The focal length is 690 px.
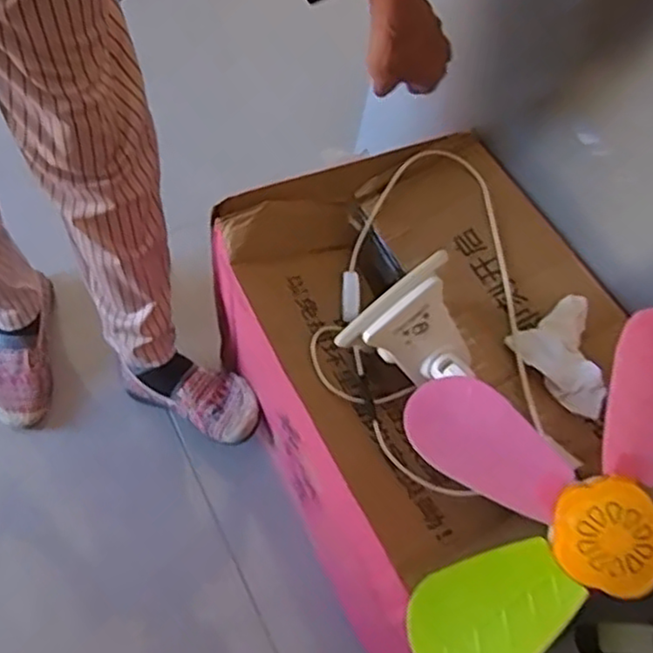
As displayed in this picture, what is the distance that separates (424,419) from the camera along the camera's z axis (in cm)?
52.3

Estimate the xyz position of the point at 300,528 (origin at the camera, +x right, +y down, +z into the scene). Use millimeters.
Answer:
(-35, 244, 861)

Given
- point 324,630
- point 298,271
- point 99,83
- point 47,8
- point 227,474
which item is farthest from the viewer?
point 227,474

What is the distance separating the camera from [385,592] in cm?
57.3

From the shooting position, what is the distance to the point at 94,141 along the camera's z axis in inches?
22.01

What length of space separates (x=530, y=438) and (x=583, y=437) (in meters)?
0.119

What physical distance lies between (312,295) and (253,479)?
0.332 m

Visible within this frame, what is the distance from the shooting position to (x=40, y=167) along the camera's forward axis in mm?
593

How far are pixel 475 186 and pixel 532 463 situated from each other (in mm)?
308

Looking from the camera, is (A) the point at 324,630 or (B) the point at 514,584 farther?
(A) the point at 324,630

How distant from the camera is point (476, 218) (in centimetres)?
70.5

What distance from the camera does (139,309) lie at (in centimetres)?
76.1

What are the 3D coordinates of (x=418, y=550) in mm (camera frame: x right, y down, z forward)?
(68, 170, 553)

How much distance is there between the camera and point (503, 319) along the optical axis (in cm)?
66.8

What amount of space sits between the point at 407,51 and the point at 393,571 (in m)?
0.394

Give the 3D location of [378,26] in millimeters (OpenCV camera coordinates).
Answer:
(36, -215, 482)

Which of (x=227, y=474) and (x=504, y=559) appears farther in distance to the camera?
(x=227, y=474)

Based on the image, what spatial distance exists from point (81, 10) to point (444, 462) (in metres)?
0.428

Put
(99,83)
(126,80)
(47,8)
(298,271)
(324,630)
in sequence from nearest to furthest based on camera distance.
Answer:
(47,8)
(99,83)
(126,80)
(298,271)
(324,630)

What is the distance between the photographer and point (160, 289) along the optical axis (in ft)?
2.509

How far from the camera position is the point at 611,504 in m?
0.496

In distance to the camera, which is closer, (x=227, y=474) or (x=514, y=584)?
(x=514, y=584)

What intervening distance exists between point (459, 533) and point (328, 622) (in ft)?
0.966
